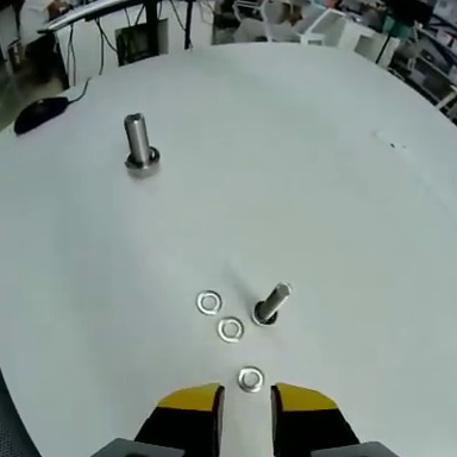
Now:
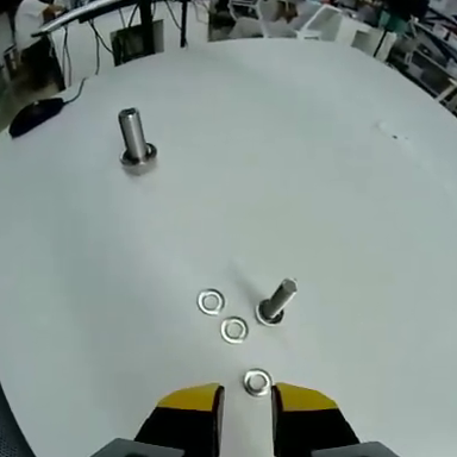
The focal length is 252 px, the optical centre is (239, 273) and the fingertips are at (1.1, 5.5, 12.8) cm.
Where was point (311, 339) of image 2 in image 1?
[304, 340]
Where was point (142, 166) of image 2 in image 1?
[145, 169]
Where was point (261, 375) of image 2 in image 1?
[255, 373]
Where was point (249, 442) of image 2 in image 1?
[242, 440]
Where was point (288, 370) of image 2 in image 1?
[284, 370]
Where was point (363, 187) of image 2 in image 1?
[360, 195]
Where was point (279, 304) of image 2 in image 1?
[273, 305]
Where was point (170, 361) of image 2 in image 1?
[170, 358]
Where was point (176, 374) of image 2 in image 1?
[175, 373]
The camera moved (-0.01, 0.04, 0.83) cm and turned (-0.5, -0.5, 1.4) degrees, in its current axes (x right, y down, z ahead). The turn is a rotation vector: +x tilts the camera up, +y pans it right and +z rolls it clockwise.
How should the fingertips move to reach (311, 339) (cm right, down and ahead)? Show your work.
In image 1: (304, 340)
Lens distortion: small
Without the rotation = (304, 340) rotated by (0.5, 0.5, -1.4) degrees = (308, 336)
Disparity in x = 308 − 311 = -3 px, too small to triangulate
Depth ≈ 17.5 cm
Right of the camera ≈ 5.2 cm
Down from the camera ≈ 4.8 cm
Offset = (right, down, depth) − fingertips = (5.2, 4.8, 17.5) − (1.1, 5.5, 12.8) = (4.1, -0.7, 4.7) cm
If I closed now, would that point be between the fingertips? no
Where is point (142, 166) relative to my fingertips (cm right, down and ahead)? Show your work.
In image 1: (145, 169)
Lens distortion: too large to triangulate
Depth ≈ 21.0 cm
Right of the camera ≈ -9.2 cm
Down from the camera ≈ -10.2 cm
Offset = (right, down, depth) − fingertips = (-9.2, -10.2, 21.0) − (1.1, 5.5, 12.8) = (-10.3, -15.7, 8.2) cm
If I closed now, would that point be between the fingertips? no
